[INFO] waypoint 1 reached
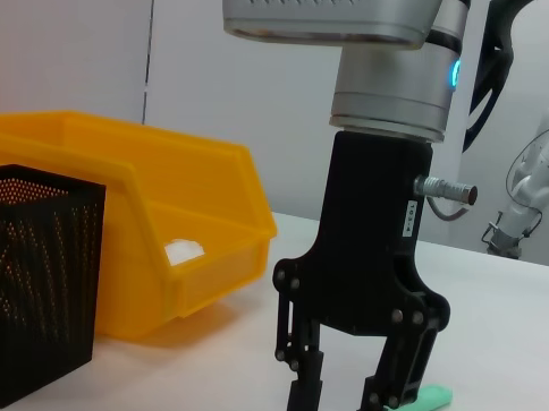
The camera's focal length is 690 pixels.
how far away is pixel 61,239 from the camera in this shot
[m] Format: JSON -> {"answer_m": 0.372}
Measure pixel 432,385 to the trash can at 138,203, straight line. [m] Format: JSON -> {"answer_m": 0.209}
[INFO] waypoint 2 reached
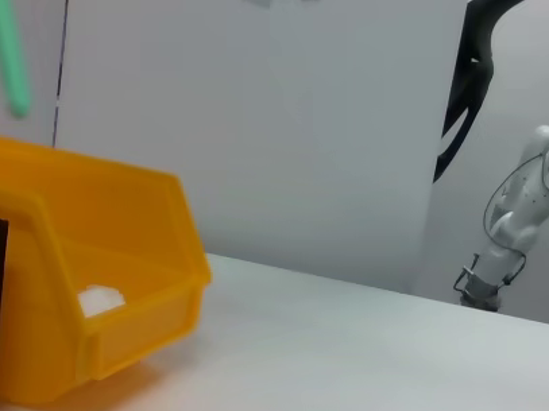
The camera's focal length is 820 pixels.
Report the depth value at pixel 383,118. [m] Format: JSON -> {"answer_m": 0.823}
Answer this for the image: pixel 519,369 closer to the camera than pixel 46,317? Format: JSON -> {"answer": false}
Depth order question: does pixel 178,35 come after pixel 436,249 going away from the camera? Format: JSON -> {"answer": false}
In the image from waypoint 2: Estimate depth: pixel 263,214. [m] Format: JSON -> {"answer_m": 0.849}
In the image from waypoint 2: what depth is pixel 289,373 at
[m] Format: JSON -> {"answer_m": 0.542}
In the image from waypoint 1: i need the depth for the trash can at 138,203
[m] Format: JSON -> {"answer_m": 0.408}
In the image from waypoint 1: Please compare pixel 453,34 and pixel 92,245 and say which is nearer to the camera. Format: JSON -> {"answer": "pixel 453,34"}
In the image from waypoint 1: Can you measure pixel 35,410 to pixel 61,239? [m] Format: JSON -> {"answer_m": 0.089}
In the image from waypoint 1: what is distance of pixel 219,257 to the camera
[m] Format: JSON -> {"answer_m": 0.454}
